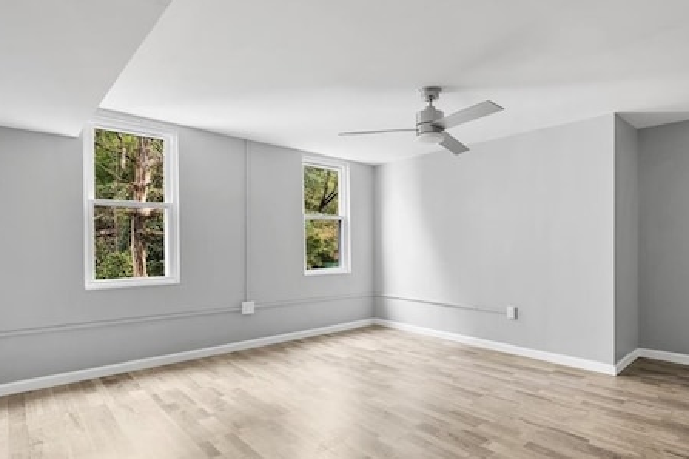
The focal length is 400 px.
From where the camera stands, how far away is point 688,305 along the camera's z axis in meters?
3.84

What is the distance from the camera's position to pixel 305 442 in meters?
2.50

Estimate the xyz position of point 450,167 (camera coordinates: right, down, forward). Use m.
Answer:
(1.42, -0.81, 5.25)

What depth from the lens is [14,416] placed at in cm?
307

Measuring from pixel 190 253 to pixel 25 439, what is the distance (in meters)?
2.15

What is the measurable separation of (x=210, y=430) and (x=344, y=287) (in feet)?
11.0

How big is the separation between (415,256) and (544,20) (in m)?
3.81

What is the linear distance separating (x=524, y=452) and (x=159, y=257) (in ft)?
12.6

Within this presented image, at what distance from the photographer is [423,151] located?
5.47 meters

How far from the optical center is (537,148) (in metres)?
4.32

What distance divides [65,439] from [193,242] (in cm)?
222

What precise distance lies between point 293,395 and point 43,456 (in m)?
1.60

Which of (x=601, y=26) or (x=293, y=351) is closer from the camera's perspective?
(x=601, y=26)

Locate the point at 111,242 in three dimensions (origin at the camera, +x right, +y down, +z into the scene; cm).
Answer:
(-226, 14, 415)

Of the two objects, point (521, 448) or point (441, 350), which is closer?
point (521, 448)

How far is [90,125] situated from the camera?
13.2ft

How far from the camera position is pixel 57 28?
204 cm

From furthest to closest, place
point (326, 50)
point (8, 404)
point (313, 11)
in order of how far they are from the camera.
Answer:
point (8, 404) > point (326, 50) > point (313, 11)

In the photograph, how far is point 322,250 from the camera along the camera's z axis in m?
5.87

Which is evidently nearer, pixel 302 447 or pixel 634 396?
pixel 302 447

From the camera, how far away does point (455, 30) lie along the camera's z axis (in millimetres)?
2331

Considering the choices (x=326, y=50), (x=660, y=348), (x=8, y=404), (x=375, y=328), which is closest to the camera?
(x=326, y=50)

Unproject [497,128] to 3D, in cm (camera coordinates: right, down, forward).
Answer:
(167, -108, 432)
